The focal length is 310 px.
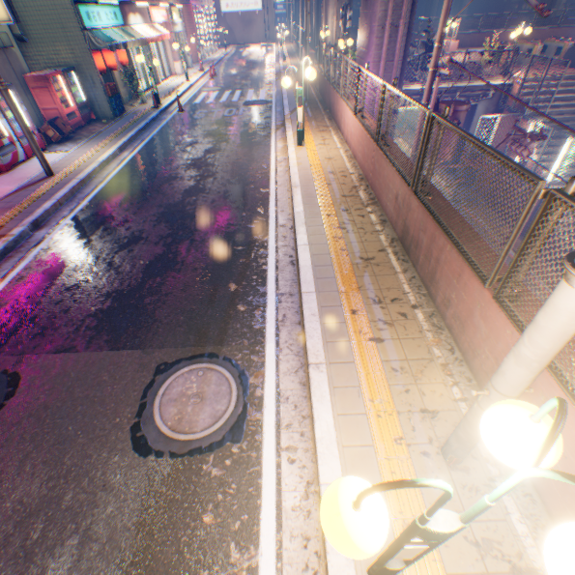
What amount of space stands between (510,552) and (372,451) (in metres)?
1.26

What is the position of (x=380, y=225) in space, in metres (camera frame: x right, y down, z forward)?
(1.93, -1.29, 6.50)

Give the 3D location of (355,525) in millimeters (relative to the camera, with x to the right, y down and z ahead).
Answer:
(257, 905, 1172)

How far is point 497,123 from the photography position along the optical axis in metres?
16.7

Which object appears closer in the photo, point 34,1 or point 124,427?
point 124,427

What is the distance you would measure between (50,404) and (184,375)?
1700mm

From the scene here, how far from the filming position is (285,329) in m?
4.74

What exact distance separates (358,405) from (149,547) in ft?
8.08

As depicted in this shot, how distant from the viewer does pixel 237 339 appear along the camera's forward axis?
4.64m

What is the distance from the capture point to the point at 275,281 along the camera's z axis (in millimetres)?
5616

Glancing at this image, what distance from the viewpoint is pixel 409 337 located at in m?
4.28

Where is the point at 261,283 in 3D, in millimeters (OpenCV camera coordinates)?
(-476, -69, 5592)

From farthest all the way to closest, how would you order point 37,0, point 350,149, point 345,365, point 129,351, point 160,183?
point 37,0, point 350,149, point 160,183, point 129,351, point 345,365

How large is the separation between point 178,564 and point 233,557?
49 centimetres

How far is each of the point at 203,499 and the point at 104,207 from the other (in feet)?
25.5

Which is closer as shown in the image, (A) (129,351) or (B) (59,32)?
(A) (129,351)

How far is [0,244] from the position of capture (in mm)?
6561

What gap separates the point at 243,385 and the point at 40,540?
240 cm

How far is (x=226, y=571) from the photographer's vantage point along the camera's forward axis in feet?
8.81

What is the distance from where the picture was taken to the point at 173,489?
317 cm

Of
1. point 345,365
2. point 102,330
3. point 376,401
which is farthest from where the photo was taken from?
point 102,330

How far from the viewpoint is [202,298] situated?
5.36 metres

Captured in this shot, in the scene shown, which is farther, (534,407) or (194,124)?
(194,124)
